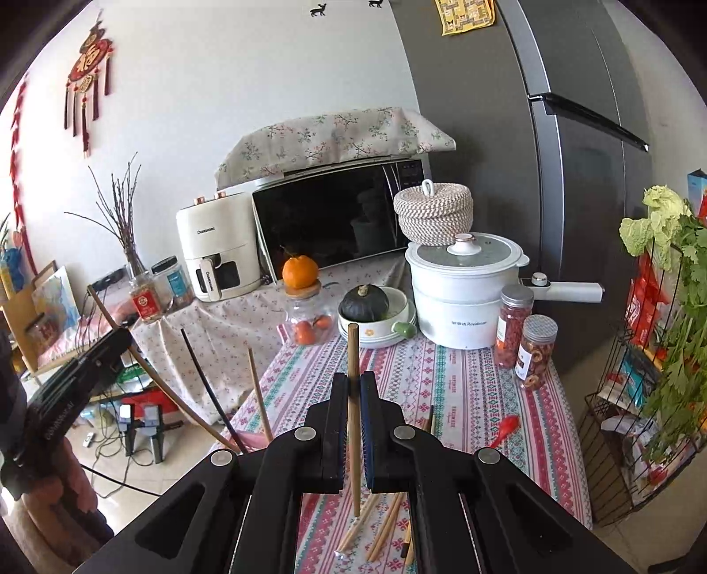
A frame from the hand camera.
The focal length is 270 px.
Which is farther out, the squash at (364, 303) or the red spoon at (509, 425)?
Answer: squash
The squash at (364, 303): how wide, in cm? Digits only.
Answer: 10.1
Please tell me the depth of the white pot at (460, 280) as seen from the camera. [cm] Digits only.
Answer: 41.3
